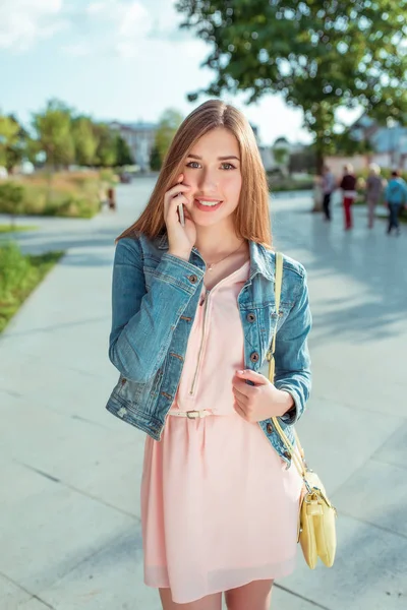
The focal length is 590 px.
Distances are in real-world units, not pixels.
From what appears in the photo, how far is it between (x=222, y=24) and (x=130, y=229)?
18725 mm

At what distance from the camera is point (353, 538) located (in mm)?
2781

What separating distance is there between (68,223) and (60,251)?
7310mm

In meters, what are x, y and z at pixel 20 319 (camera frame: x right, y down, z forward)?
(-2.16, 0.17, 6.96)

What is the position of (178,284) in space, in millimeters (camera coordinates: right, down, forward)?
(-63, -53, 1484)

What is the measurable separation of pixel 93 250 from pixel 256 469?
1155cm

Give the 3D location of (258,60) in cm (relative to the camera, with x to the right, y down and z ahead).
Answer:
(163, -721, 1733)

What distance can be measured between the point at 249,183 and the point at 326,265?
27.8 ft

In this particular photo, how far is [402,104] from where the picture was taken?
60.0ft

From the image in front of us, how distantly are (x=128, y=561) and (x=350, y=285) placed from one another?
20.8 ft

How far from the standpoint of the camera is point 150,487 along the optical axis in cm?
164

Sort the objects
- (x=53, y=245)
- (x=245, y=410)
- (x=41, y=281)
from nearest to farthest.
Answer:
(x=245, y=410) → (x=41, y=281) → (x=53, y=245)

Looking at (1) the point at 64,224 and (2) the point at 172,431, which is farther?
(1) the point at 64,224

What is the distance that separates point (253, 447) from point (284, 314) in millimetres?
380

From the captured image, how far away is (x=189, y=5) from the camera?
19.1 m

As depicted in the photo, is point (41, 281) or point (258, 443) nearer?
point (258, 443)

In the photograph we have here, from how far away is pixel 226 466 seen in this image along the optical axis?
1558mm

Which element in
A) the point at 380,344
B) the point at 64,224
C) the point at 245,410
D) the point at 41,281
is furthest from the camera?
the point at 64,224

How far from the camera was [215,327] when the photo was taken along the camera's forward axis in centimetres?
157

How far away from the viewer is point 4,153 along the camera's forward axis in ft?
77.7

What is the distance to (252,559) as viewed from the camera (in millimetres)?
1619

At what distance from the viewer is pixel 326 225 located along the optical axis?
55.2 ft

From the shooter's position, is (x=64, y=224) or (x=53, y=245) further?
(x=64, y=224)
